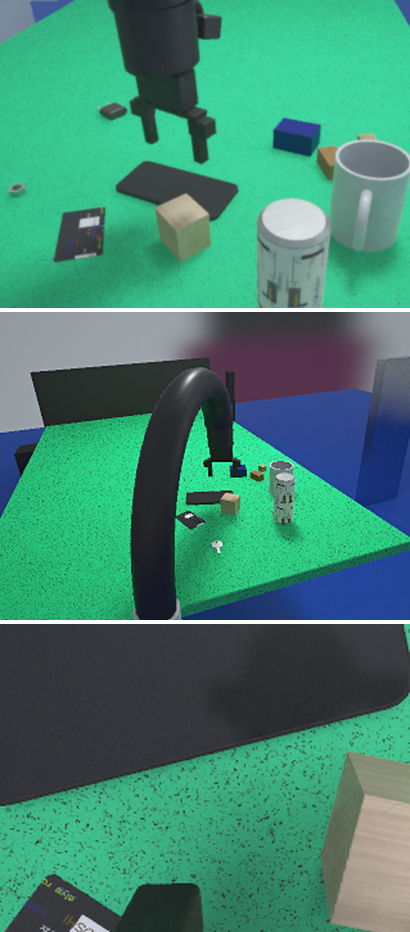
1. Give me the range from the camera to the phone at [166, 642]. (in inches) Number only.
7.7
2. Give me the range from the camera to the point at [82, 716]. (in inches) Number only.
8.1
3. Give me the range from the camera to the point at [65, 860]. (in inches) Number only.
9.1
